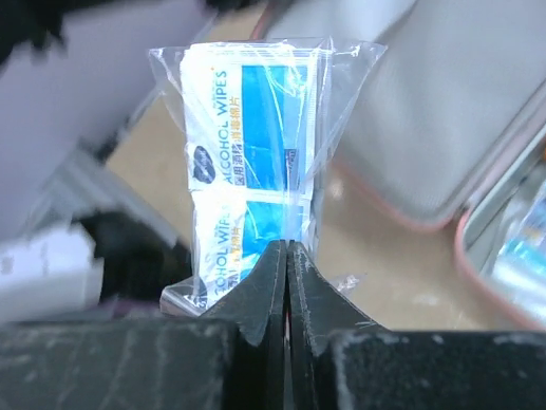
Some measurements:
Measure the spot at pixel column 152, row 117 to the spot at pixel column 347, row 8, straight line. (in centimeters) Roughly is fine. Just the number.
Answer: 41
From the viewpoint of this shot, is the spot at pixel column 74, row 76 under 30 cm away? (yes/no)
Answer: No.
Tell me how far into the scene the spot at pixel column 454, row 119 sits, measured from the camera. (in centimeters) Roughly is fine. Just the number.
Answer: 34
